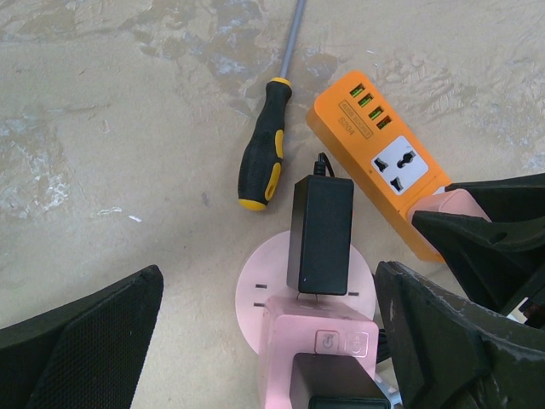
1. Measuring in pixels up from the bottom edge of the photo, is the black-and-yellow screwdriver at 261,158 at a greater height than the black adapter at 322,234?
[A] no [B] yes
B
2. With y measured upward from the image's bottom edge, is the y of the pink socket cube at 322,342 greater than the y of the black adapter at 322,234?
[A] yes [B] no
B
